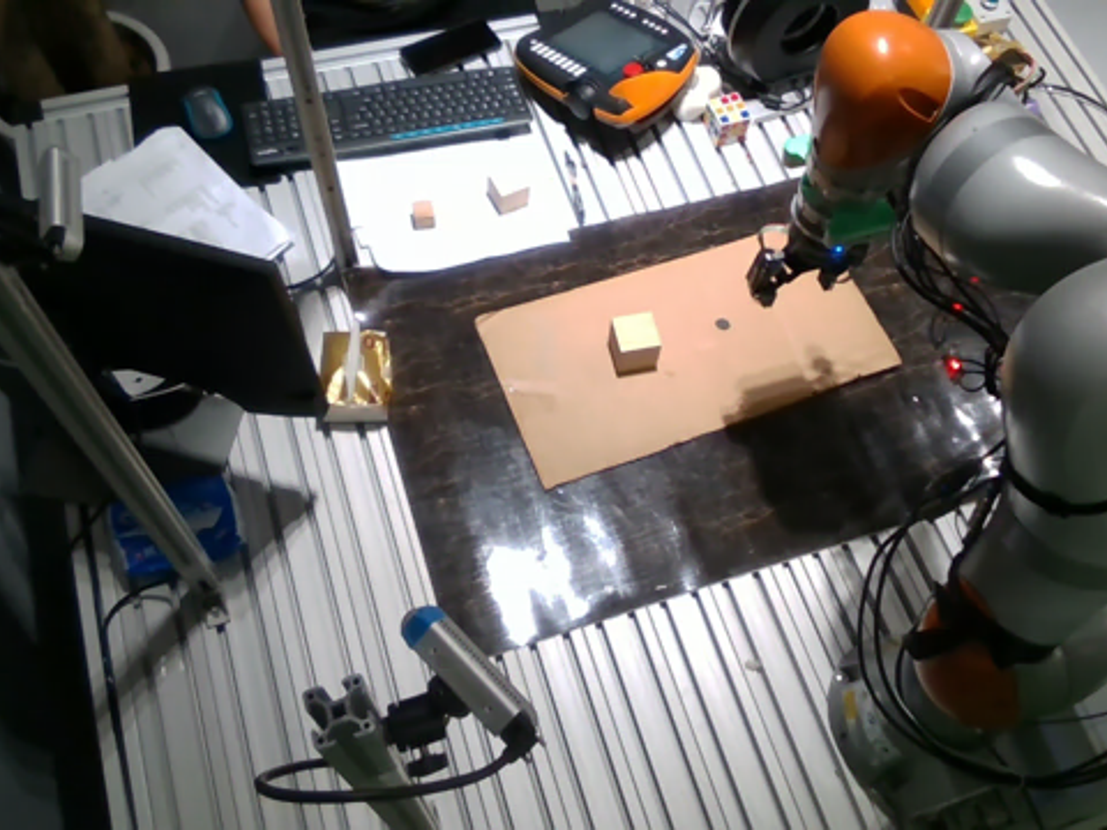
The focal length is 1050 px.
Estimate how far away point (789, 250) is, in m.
1.24
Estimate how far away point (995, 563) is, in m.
0.91
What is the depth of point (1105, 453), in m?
0.74
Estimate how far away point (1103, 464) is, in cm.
74.8
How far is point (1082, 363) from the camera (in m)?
0.70
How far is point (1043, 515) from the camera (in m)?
0.84
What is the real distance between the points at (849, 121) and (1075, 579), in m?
0.46
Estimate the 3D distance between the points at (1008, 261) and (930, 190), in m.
0.09
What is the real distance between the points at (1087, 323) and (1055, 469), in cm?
11.8
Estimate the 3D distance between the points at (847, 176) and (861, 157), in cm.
3.9
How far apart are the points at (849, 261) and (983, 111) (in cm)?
43.7
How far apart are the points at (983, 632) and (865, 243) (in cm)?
52.5
